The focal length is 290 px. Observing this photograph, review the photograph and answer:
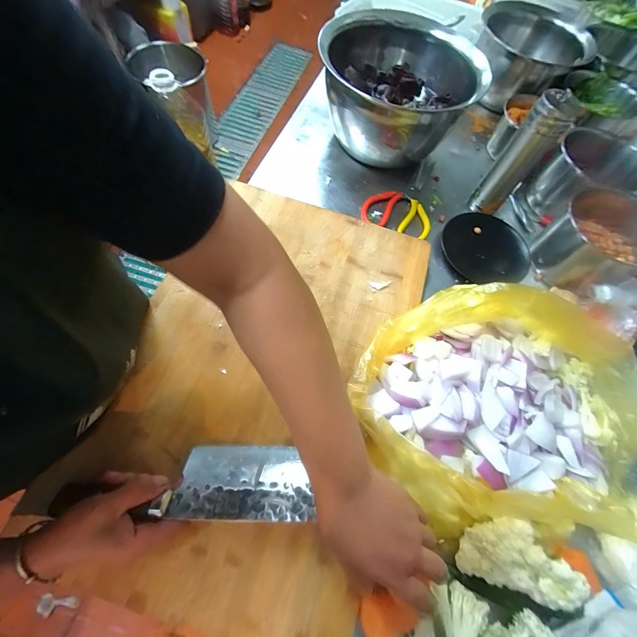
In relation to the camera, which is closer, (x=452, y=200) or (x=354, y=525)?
(x=354, y=525)

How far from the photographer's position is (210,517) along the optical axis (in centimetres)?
30.2

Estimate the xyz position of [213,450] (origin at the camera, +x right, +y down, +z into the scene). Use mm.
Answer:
(-131, 165, 366)

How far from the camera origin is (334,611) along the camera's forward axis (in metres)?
0.314

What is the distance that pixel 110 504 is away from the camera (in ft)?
0.930

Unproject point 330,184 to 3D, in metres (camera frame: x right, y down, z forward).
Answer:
(0.025, -0.275, 0.615)

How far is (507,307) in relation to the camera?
0.348 m

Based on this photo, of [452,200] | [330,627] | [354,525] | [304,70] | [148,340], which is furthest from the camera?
[304,70]

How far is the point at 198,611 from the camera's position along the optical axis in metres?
0.314

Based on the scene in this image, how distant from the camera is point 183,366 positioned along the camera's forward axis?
1.350ft

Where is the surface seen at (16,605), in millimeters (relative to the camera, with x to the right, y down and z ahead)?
(-909, 864, 884)

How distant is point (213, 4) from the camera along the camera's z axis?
74.67 inches

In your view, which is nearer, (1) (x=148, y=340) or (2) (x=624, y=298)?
(1) (x=148, y=340)

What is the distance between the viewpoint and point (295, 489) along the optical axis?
1.087 feet

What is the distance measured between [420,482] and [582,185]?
63.4 cm

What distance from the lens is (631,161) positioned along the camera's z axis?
561 millimetres

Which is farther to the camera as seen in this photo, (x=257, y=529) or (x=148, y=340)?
(x=148, y=340)

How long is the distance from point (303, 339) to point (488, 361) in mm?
276

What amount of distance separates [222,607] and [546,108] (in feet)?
2.607

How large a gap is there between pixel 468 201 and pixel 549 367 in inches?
15.12

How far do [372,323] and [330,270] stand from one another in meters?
0.118

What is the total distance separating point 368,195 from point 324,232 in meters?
0.166

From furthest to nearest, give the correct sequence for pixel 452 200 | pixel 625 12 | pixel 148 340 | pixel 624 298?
pixel 625 12 > pixel 452 200 > pixel 624 298 > pixel 148 340
